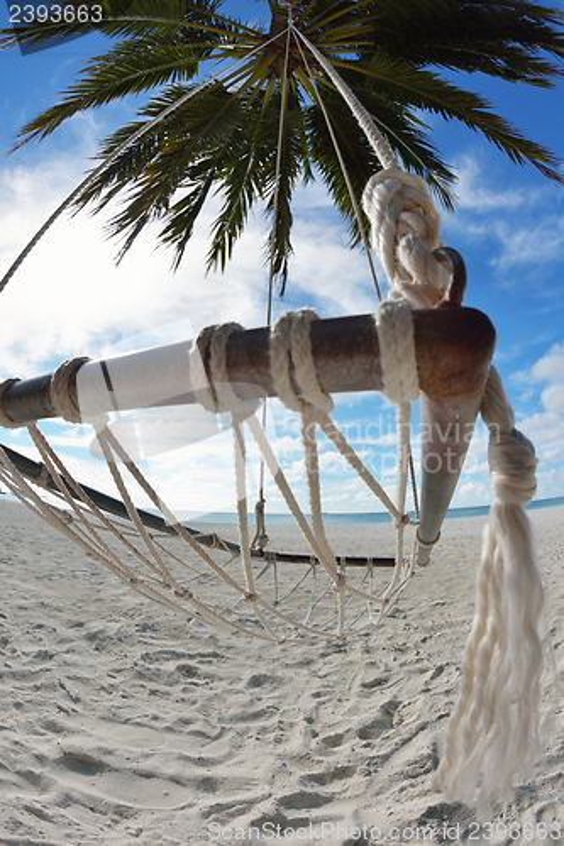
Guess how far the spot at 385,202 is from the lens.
The depth is 41.2 centimeters.
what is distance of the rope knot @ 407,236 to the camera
About 38.1 centimeters from the camera.
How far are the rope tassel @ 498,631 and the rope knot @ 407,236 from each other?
Approximately 26.2 centimeters.
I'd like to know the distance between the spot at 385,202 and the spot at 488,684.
Just about 33.4 centimeters.
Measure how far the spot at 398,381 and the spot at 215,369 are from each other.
~9.8 centimeters
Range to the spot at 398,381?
That's 26.6 centimeters.
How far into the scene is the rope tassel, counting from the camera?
It's roughly 29.5 centimeters from the lens.
